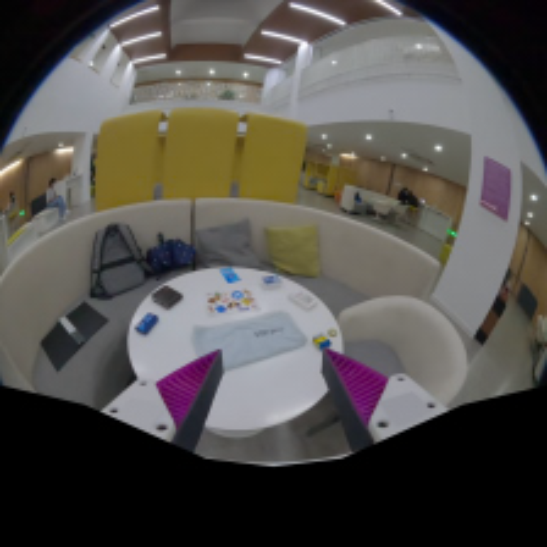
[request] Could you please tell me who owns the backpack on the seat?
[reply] I'm sorry, but the photo doesn't show who owns the backpack.
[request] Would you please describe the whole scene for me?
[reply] A curved, light-coloured sofa with cushions and bags on it wraps around a round white table holding a light blue-grey cloth and several small items. Tall yellow panels stand behind the sofa, and a spacious interior with bright ceiling lights stretches beyond. Two gripper fingers with purple ridged pads reach in from the bottom of the view.
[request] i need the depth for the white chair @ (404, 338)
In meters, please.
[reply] 0.947
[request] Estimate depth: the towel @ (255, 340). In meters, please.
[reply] 0.703
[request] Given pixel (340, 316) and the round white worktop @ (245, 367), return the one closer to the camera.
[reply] round white worktop @ (245, 367)
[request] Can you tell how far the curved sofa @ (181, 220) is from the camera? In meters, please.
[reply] 1.499
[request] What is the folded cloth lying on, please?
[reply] A round white table.
